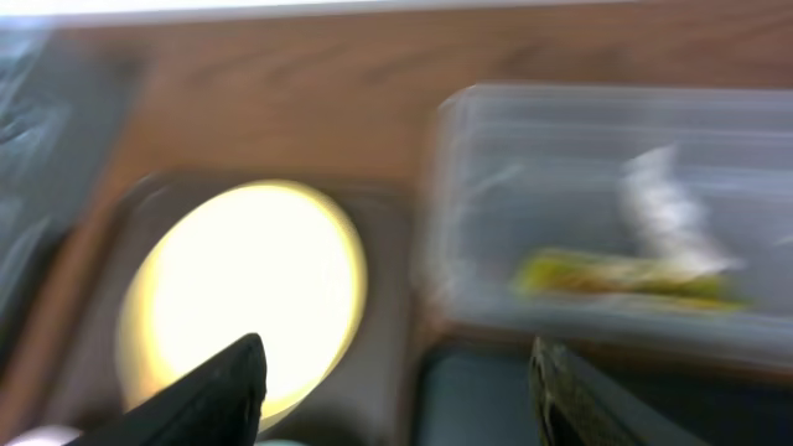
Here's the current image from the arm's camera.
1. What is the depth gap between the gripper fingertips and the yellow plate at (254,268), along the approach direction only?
0.220 meters.
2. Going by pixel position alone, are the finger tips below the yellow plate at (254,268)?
Yes.
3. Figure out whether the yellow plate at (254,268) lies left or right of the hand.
Left.
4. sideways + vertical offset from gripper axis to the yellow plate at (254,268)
0.118 meters to the left and 0.106 meters down.
